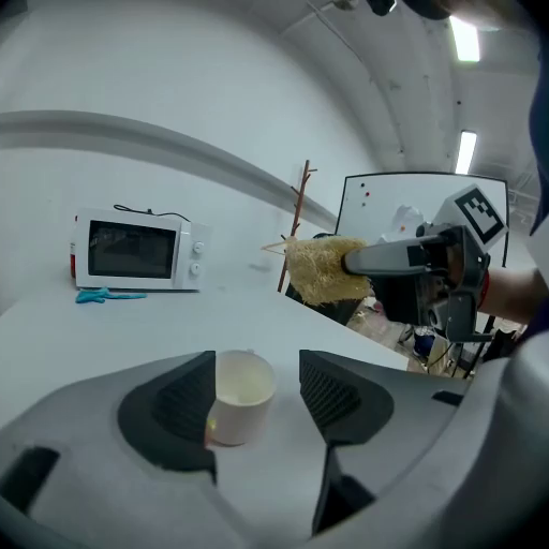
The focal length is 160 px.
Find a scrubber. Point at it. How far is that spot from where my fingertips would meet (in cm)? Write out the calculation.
Where the fingertips would meet: at (269, 346), depth ≈ 11.0 cm
Scrubber: at (323, 271), depth ≈ 15.3 cm
Ahead = object depth - fingertip depth = 15.3 - 11.0 = 4.3 cm
Right of the fingertips ≈ 5.6 cm
Down from the fingertips ≈ -5.4 cm
Distance = sqrt(ahead^2 + right^2 + down^2) = sqrt(4.3^2 + 5.6^2 + (-5.4)^2) = 8.9 cm
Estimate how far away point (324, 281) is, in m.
0.152
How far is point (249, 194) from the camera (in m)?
1.106
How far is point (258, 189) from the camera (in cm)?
113.9
